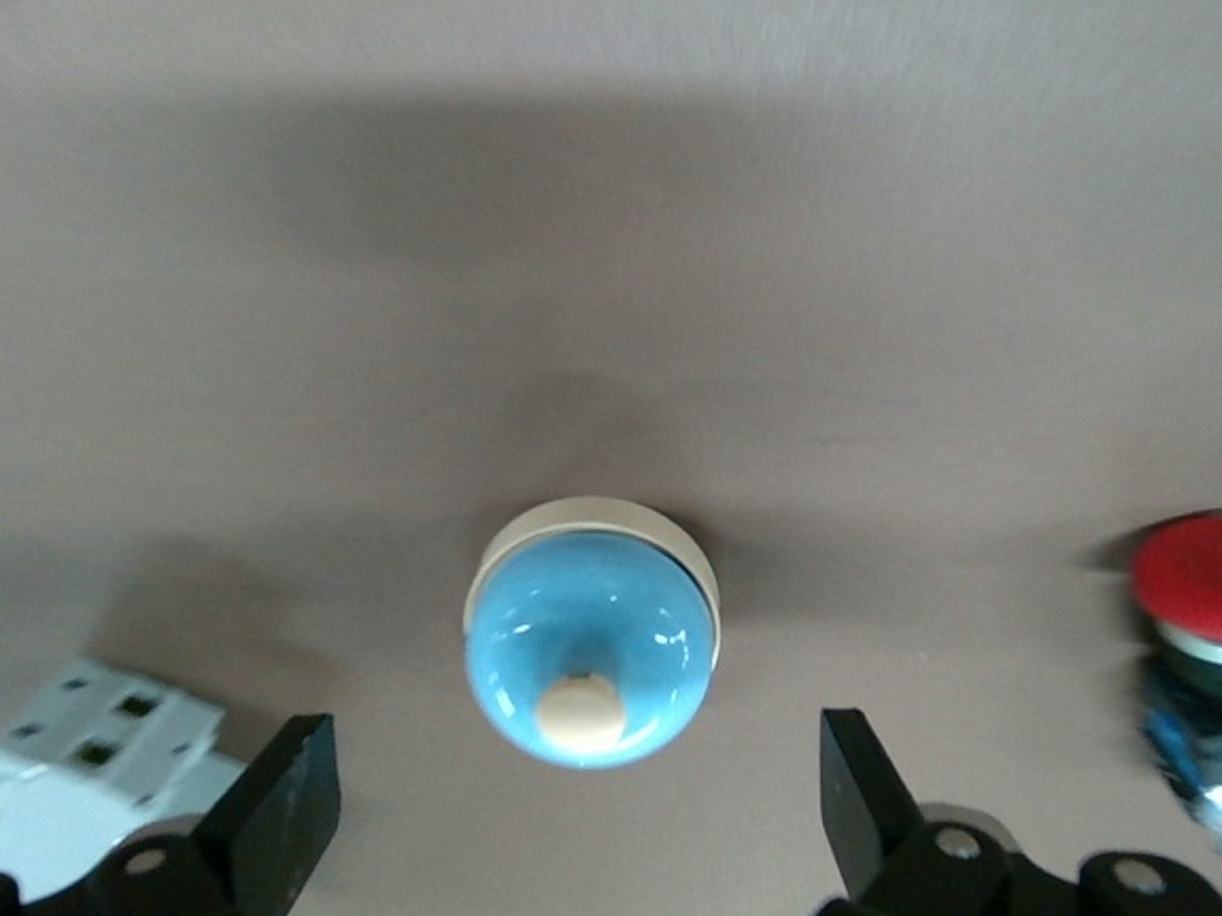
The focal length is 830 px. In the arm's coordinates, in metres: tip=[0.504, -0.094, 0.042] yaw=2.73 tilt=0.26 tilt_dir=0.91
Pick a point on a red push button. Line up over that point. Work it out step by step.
Red push button: pixel (1218, 659)
Where the gripper would land: (582, 695)
Error right in the image: about 0.135 m
Error up in the image: about 0.005 m
Image right, in the arm's axes = (cos(yaw), sin(yaw)) = (cos(2.73), sin(2.73)) = (-0.916, 0.400)
Image up, in the arm's axes = (-sin(yaw), cos(yaw)) = (-0.400, -0.916)
Move = error right * image right + error up * image up = 0.135 * (-0.916, 0.400) + 0.005 * (-0.400, -0.916) = (-0.126, 0.049) m
Target = tip + move = (0.504, -0.094) + (-0.126, 0.049) = (0.378, -0.045) m
Distance to move = sqrt((-0.126)^2 + 0.049^2) = 0.135 m
Lined up before moving (within 0.02 m)? 0.135 >= 0.02, so no
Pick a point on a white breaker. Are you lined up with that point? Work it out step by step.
White breaker: pixel (86, 764)
Where the gripper would land: (582, 695)
Error right in the image: about -0.127 m
Error up in the image: about -0.036 m
Image right, in the arm's axes = (cos(yaw), sin(yaw)) = (cos(2.73), sin(2.73)) = (-0.916, 0.400)
Image up, in the arm's axes = (-sin(yaw), cos(yaw)) = (-0.400, -0.916)
Move = error right * image right + error up * image up = -0.127 * (-0.916, 0.400) + (-0.036) * (-0.400, -0.916) = (0.131, -0.018) m
Target = tip + move = (0.504, -0.094) + (0.131, -0.018) = (0.635, -0.112) m
Distance to move = sqrt(0.131^2 + (-0.018)^2) = 0.132 m
Lined up (within 0.02 m)? 0.132 >= 0.02, so no
